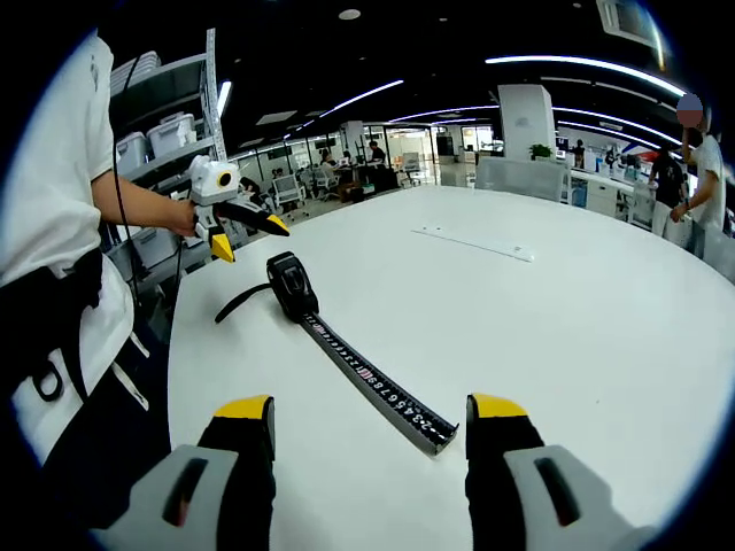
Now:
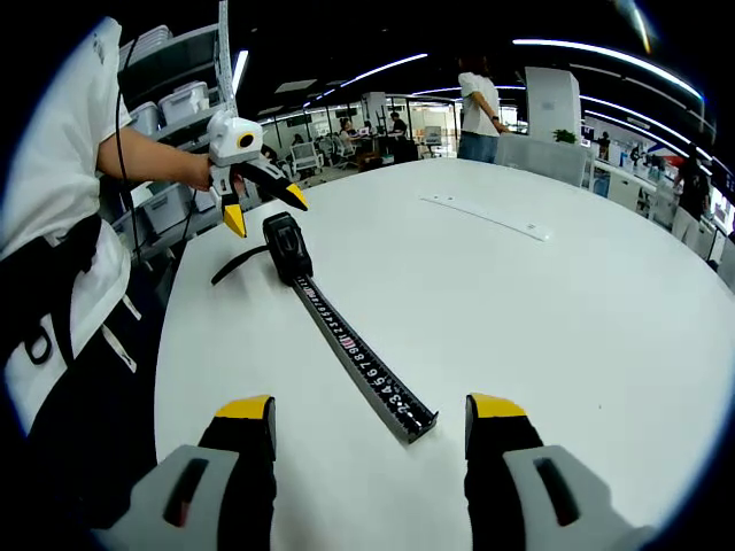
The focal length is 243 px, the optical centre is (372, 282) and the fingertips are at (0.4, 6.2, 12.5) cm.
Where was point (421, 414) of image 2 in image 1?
[443, 428]
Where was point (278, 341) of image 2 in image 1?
[295, 376]
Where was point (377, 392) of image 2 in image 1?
[401, 414]
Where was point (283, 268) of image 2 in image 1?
[289, 305]
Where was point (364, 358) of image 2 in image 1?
[383, 386]
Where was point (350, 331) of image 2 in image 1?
[366, 362]
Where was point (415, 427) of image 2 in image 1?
[440, 440]
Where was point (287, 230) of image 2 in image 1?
[294, 270]
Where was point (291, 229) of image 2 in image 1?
[297, 268]
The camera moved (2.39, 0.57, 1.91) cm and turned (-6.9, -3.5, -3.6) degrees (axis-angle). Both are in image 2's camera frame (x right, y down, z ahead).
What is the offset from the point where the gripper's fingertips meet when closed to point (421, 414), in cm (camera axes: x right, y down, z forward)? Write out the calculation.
In image 1: (443, 428)
Lens distortion: too large to triangulate
Depth ≈ 14.2 cm
Right of the camera ≈ 3.2 cm
Down from the camera ≈ 8.8 cm
Offset = (right, down, depth) − fingertips = (3.2, 8.8, 14.2) − (0.4, 6.2, 12.5) = (2.8, 2.6, 1.7) cm
Is that point where the fingertips would close? no
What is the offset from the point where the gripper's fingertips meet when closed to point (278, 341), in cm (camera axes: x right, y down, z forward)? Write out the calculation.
In image 1: (295, 376)
Lens distortion: small
Without the rotation = (295, 376) rotated by (6.9, 3.5, 3.6) degrees = (309, 338)
Shift in x = 309 − 278 = 31 px
Pixels from centre = 309 − 372 = -63 px
Depth = (focal length × move right − pixels from centre × move ahead) ÷ shift = (243 × 2.39 − (-63) × 1.91) ÷ 31 = (580.77 − (-120.33)) ÷ 31 = 701.1 ÷ 31 = 22.6 cm
Right of the camera ≈ -9.5 cm
Down from the camera ≈ 5.9 cm
Offset = (right, down, depth) − fingertips = (-9.5, 5.9, 22.6) − (0.4, 6.2, 12.5) = (-9.9, -0.3, 10.1) cm
Is that point where the fingertips would close? no
